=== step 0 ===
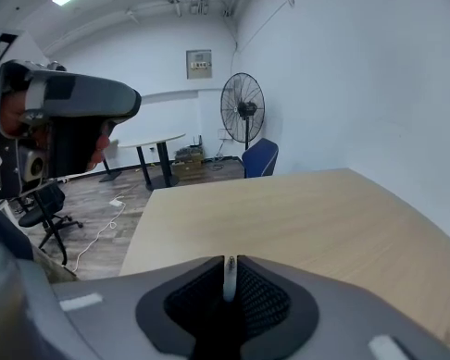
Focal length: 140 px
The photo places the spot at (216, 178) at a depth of 2.22 m.
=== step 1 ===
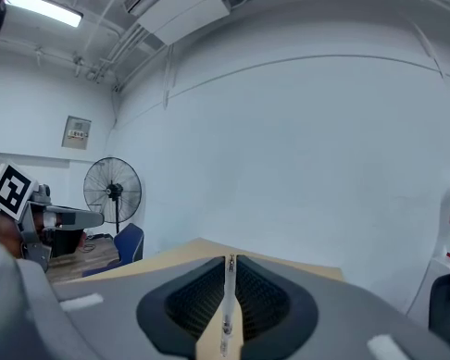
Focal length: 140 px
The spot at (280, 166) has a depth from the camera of 0.78 m.
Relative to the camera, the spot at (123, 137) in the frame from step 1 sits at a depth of 1.89 m.
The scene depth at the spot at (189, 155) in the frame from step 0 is 2.57 m.
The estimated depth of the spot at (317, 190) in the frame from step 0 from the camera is 0.44 m.
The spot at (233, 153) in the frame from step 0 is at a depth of 2.88 m.
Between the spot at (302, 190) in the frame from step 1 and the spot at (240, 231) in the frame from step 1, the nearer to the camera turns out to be the spot at (302, 190) in the frame from step 1.
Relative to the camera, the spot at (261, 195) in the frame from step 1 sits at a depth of 0.82 m.
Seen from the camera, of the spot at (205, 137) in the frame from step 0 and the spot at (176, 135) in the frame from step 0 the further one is the spot at (205, 137) in the frame from step 0.
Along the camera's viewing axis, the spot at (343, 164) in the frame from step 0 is 0.66 m out.
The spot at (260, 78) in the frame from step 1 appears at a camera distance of 0.88 m.
